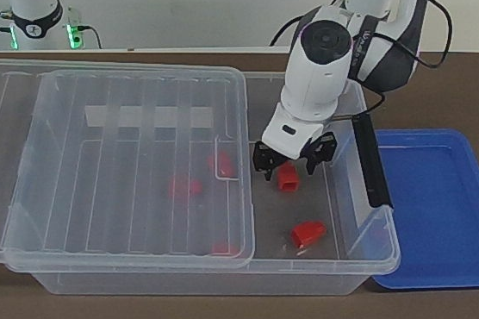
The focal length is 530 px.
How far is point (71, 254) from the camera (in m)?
0.75
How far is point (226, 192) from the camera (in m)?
0.82
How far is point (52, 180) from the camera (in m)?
0.82
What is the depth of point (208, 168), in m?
0.86
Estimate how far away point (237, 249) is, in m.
0.77
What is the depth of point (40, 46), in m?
1.32
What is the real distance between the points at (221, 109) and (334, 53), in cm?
26.2
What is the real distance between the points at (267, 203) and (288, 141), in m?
0.24
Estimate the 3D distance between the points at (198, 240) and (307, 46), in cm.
31.1
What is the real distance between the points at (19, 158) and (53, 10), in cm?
56.1
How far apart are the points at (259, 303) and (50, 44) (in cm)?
83.5
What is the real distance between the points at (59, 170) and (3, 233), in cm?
12.8
